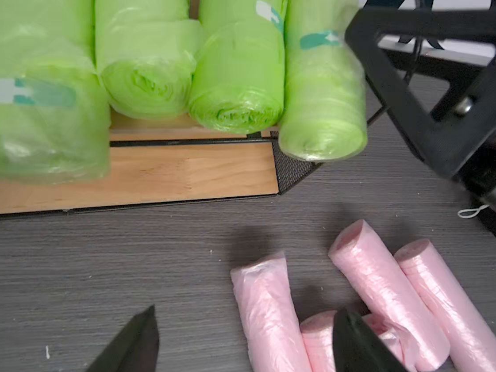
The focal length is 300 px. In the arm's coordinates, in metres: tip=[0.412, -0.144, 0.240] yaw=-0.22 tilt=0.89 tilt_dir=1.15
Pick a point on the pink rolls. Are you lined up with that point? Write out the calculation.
Pink rolls: pixel (400, 303)
Going straight down, the gripper lands at: (188, 308)
Gap right in the image ≈ 0.207 m
Gap up in the image ≈ 0.003 m
Image right, in the arm's axes = (cos(yaw), sin(yaw)) = (cos(-0.22), sin(-0.22)) = (0.976, -0.218)
Image up, in the arm's axes = (-sin(yaw), cos(yaw)) = (0.218, 0.976)
Move = gap right * image right + gap up * image up = 0.207 * (0.976, -0.218) + 0.003 * (0.218, 0.976) = (0.203, -0.042) m
Target = tip + move = (0.412, -0.144) + (0.203, -0.042) = (0.615, -0.186) m
Length of the move = sqrt(0.203^2 + (-0.042)^2) = 0.207 m
Lined up (within 0.02 m)? 0.207 >= 0.02, so no
